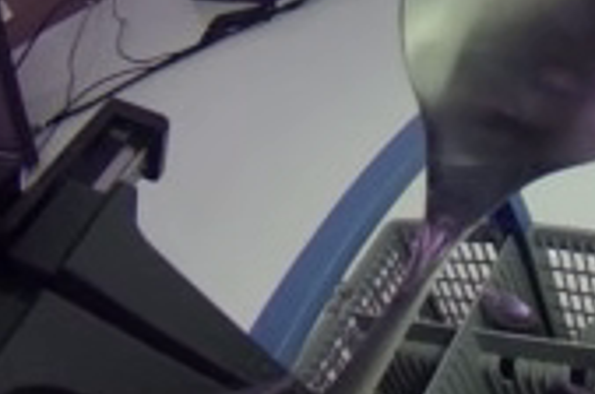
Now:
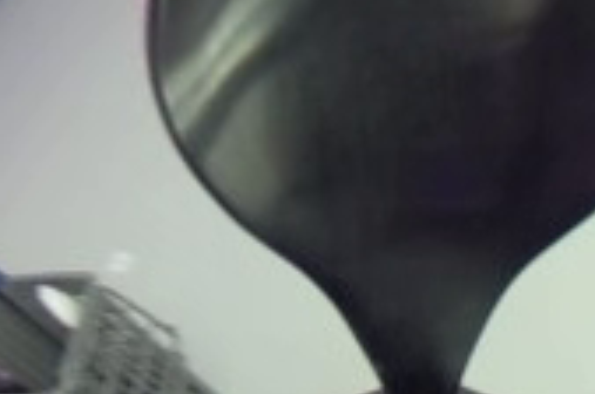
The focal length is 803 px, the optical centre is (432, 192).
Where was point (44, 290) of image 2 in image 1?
[562, 248]
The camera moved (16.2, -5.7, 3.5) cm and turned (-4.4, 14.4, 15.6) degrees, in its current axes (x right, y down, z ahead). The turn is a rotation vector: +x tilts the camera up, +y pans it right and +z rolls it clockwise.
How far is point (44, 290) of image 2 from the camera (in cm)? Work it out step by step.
Same point in image 1: (562, 248)
Lens distortion: too large to triangulate
Estimated depth ≈ 36.9 cm
